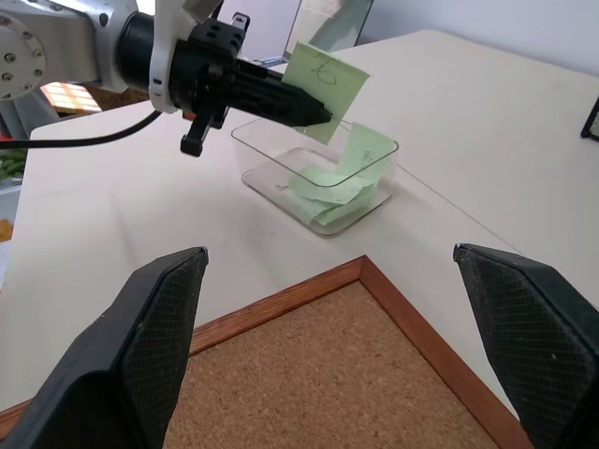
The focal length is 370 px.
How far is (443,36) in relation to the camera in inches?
30.59

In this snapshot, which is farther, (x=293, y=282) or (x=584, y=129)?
(x=584, y=129)

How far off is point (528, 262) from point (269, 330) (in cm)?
18.4

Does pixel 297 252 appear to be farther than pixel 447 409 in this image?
Yes

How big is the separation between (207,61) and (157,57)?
0.092 feet

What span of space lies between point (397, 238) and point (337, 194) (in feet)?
0.21

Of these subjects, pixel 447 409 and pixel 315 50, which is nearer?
pixel 447 409

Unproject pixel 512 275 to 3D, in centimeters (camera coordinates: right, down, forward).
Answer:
(4.6, 1.1, 7.7)

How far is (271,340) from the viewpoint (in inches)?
9.19

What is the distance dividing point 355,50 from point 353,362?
0.70 metres

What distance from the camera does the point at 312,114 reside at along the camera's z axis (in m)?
0.25

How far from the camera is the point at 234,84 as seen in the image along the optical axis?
0.23m

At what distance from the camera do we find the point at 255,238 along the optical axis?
0.33 meters

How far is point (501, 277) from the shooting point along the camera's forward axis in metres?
0.08

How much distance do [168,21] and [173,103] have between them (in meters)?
0.05

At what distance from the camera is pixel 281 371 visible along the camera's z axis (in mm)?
216

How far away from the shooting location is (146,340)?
6.4 cm

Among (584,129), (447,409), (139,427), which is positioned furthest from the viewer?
(584,129)

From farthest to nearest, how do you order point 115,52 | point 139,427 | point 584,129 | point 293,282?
point 584,129 → point 293,282 → point 115,52 → point 139,427

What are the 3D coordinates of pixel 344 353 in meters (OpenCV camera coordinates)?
(0.030, 0.078, 0.223)

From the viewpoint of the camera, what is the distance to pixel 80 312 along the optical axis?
0.27 m

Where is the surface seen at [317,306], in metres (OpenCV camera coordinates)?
(0.015, 0.055, 0.251)

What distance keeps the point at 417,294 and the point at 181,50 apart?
0.740ft
